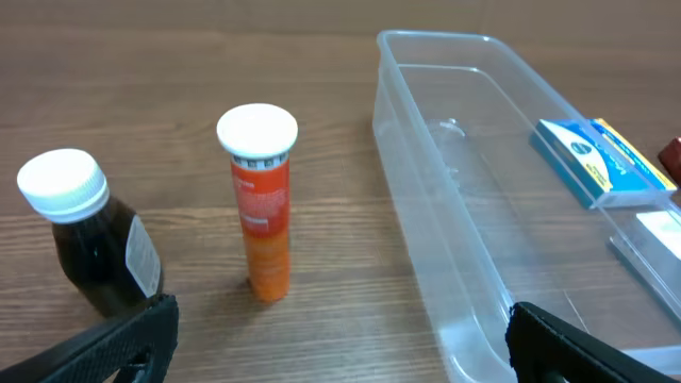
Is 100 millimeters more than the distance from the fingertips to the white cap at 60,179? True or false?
false
